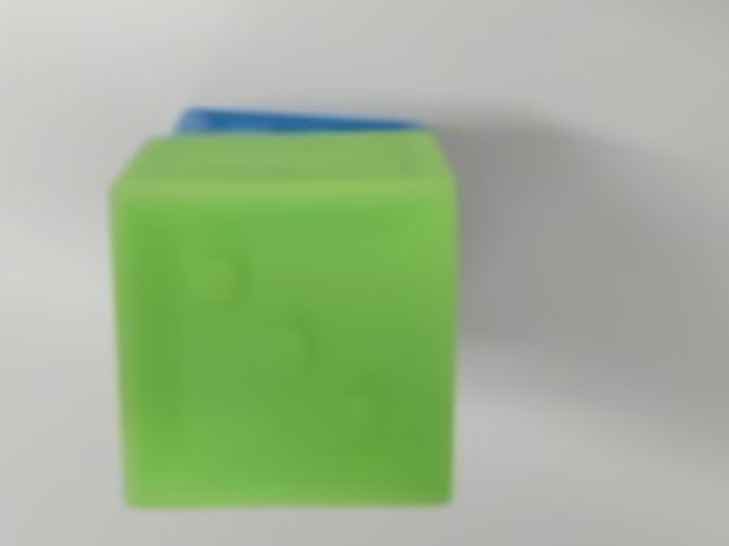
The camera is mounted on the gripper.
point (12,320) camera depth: 32.1 centimetres
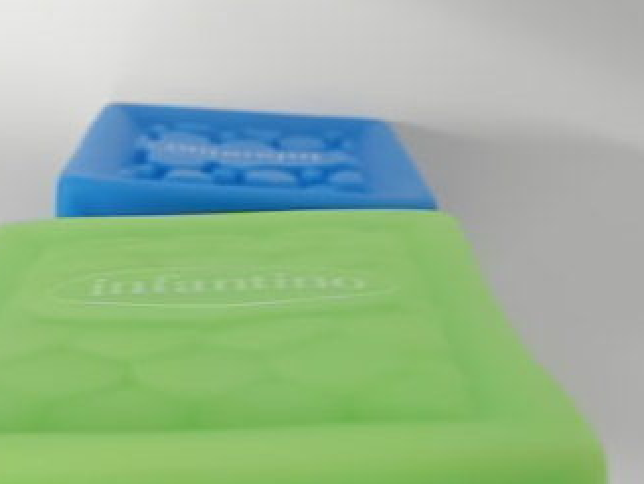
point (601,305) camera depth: 20.1 centimetres
